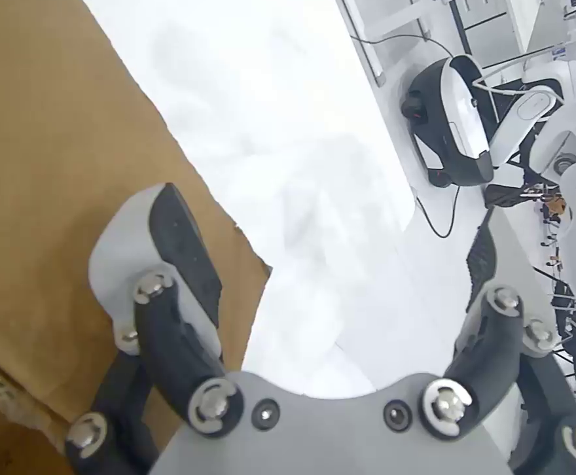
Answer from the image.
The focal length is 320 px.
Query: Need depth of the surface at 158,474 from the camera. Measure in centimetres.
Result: 6.0 centimetres from the camera.
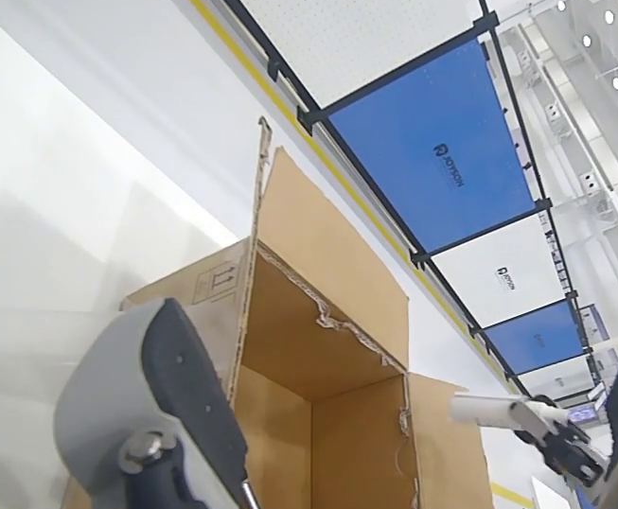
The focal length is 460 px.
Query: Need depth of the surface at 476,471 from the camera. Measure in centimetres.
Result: 52.5 centimetres from the camera.
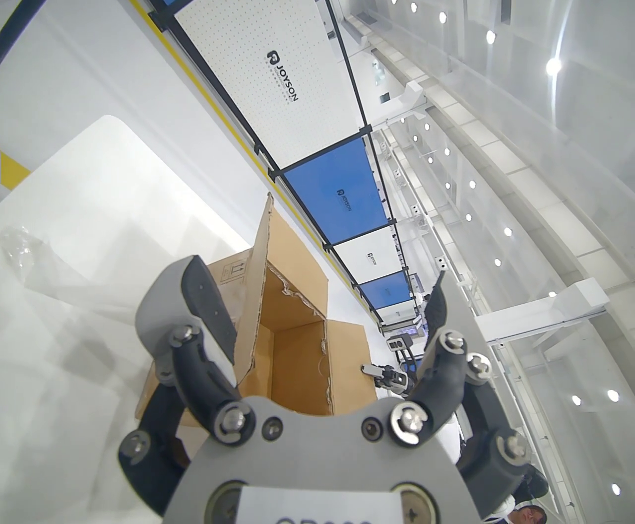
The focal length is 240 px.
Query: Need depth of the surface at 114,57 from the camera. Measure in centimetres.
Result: 120.3 centimetres from the camera.
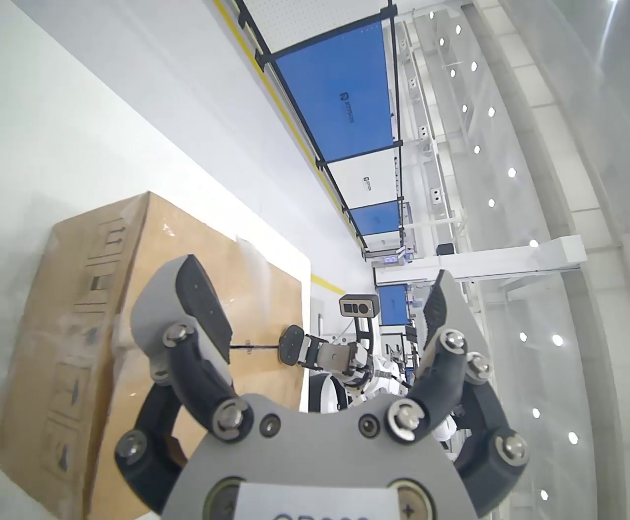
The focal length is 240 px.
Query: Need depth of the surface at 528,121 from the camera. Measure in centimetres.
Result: 436.5 centimetres from the camera.
